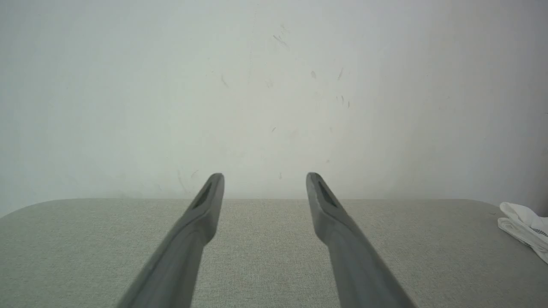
hey which is further back, the point at (228, 204) or the point at (64, 124)
Answer in JSON.
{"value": "point at (64, 124)"}
The point at (496, 125) is how far from the camera in cm? Answer in JSON.
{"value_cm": 57.0}
What's the distance between the point at (496, 125) and the point at (228, 204) in cm? Answer in JSON.
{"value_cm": 76.6}
